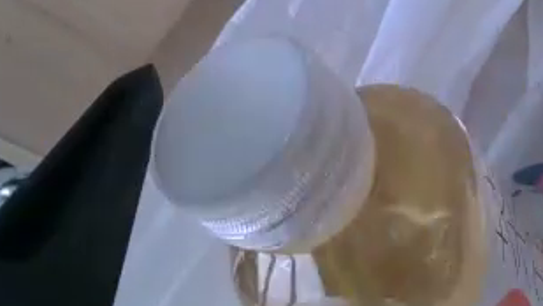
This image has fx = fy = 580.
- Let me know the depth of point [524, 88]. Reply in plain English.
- The scene depth at point [524, 88] is 0.245 m.
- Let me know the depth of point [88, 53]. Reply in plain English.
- The scene depth at point [88, 53] is 0.542 m.
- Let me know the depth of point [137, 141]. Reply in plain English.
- The scene depth at point [137, 141] is 0.111 m.
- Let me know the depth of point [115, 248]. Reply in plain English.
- The scene depth at point [115, 248] is 0.102 m.
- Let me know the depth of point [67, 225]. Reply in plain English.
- The scene depth at point [67, 225] is 0.087 m.
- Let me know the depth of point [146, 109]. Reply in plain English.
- The scene depth at point [146, 109] is 0.114 m.
